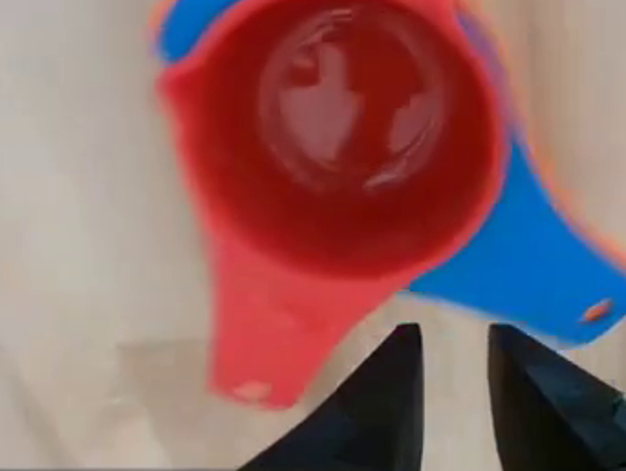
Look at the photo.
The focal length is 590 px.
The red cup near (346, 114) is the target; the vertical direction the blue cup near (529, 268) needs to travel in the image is up.
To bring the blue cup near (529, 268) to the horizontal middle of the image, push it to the left.
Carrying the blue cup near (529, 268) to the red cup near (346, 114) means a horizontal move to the left in the frame.
